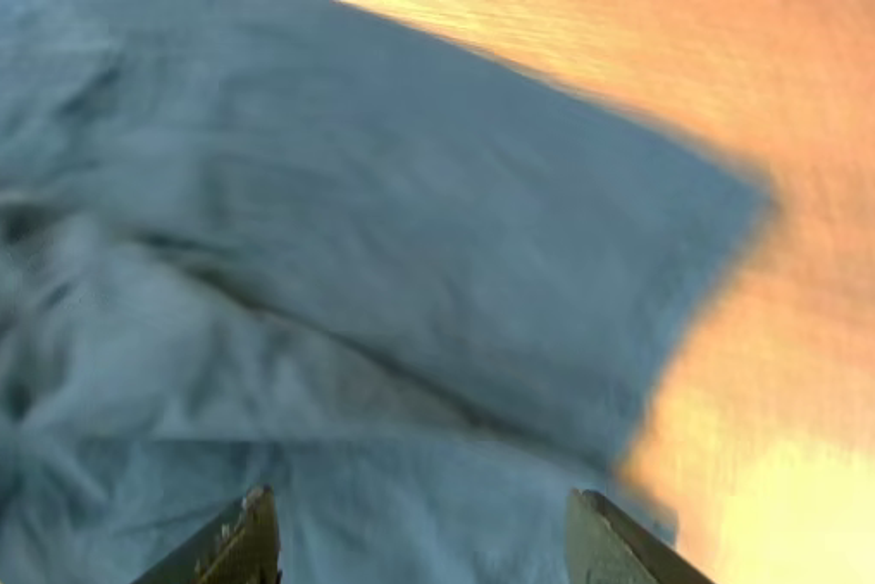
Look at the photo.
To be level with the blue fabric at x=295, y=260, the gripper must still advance sixteen centimetres.
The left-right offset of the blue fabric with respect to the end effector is six centimetres to the left.
